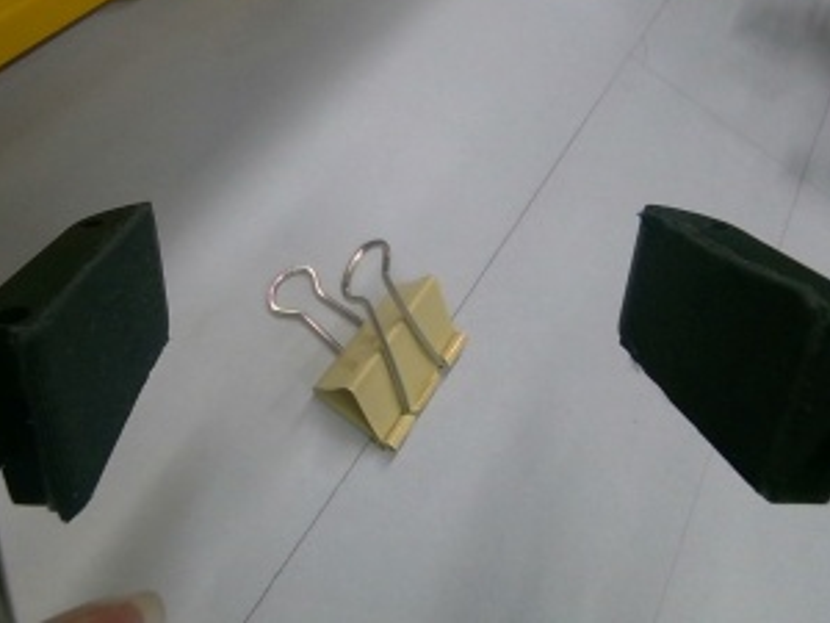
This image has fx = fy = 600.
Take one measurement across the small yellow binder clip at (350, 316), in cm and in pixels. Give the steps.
Actual size: about 5.4 cm
Edge pixels: (289, 269), (435, 383)
Size in the image = sqrt((435 - 289)^2 + (383 - 269)^2) = 185 px
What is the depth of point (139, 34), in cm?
20.3
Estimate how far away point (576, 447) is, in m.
0.179
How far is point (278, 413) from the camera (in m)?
0.161
